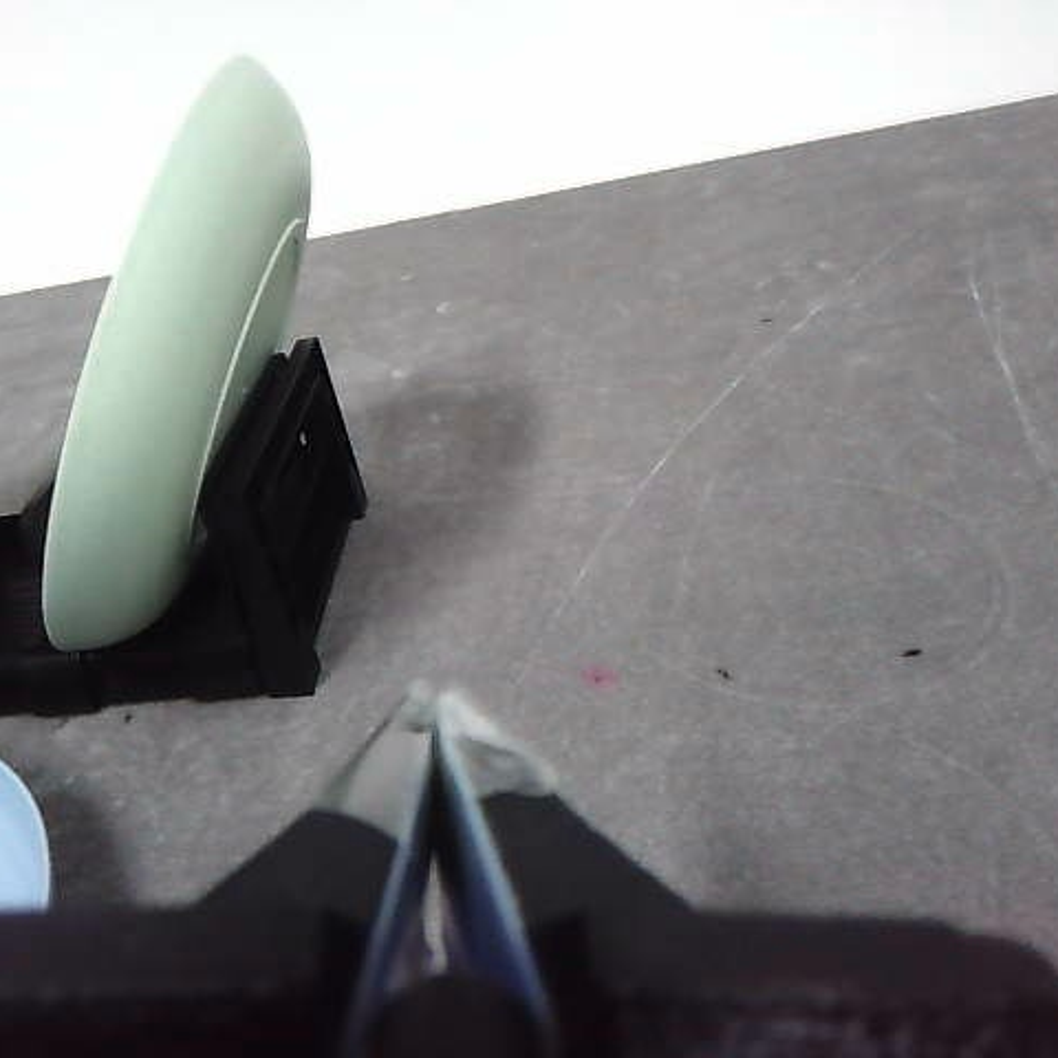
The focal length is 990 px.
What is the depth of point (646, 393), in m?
0.448
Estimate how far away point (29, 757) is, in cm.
33.3
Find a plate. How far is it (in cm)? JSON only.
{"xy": [190, 320], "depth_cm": 24.5}
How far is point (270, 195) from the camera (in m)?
0.276
